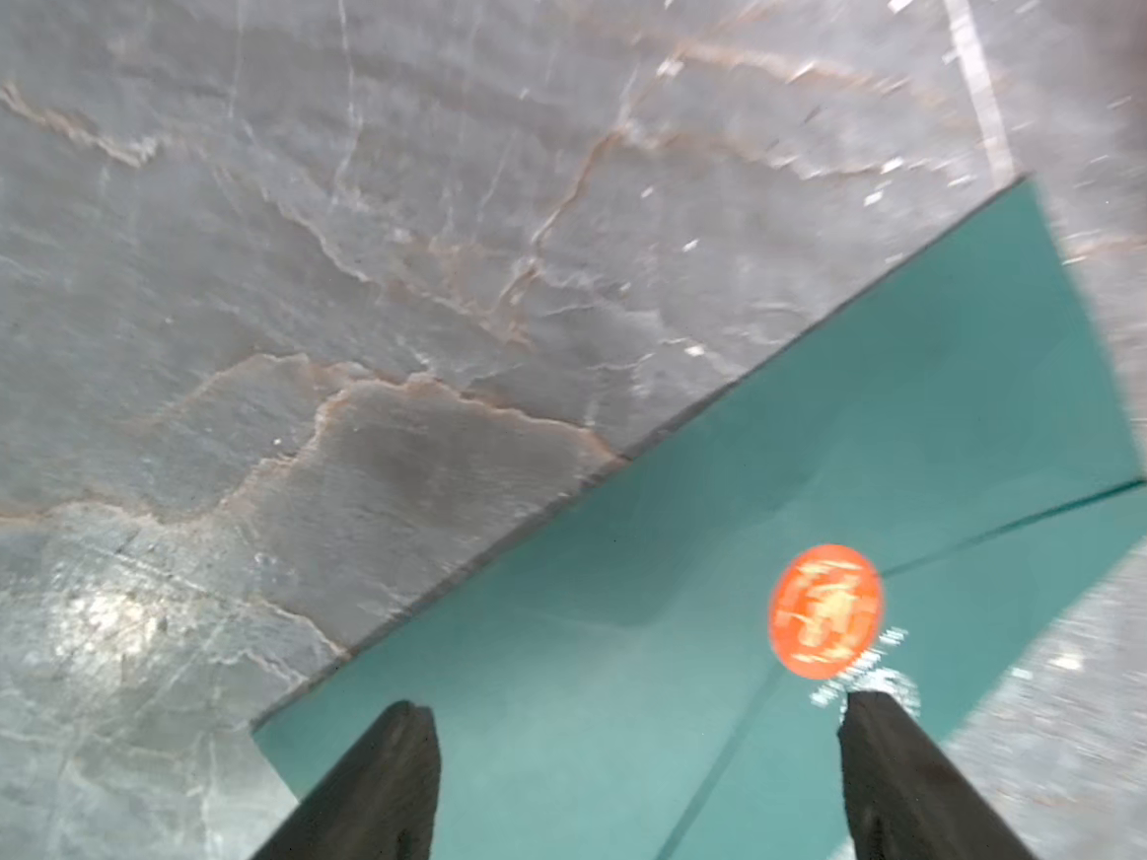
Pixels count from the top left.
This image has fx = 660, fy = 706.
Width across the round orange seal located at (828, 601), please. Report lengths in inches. 1.3 inches
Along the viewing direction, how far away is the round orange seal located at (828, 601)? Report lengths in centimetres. 16.4 centimetres
